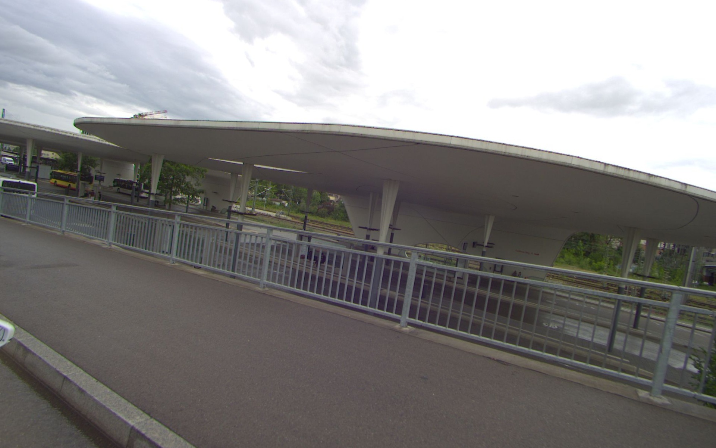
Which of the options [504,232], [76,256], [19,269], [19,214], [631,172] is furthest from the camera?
[504,232]

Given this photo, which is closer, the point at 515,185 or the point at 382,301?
the point at 515,185

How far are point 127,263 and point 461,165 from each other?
9322mm

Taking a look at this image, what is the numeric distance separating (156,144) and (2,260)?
1587 cm

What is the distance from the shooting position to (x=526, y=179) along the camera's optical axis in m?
11.9

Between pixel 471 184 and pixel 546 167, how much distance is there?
2888 mm

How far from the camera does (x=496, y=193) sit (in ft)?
47.5

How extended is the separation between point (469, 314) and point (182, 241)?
19867 mm

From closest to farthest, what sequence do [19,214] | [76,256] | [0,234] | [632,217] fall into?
1. [76,256]
2. [0,234]
3. [19,214]
4. [632,217]

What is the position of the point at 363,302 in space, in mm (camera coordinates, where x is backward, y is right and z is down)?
(-22615, 256, 4077)

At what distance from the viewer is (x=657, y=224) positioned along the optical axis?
15.8 metres

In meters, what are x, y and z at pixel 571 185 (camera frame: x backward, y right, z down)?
(-11.86, 6.84, -1.51)

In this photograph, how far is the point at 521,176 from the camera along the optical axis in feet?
38.5

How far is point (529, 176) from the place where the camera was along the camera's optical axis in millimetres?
11512

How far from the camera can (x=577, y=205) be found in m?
14.1

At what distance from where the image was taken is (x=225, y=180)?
67.5 meters

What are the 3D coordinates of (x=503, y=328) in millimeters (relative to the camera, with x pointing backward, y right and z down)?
(-21271, 8313, 5238)

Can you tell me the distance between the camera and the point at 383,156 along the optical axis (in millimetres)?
12351

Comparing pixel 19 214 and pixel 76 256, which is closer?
pixel 76 256

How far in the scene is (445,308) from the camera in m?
23.7

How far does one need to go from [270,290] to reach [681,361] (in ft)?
78.9

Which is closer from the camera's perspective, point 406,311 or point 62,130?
point 406,311

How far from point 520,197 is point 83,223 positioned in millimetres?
14061
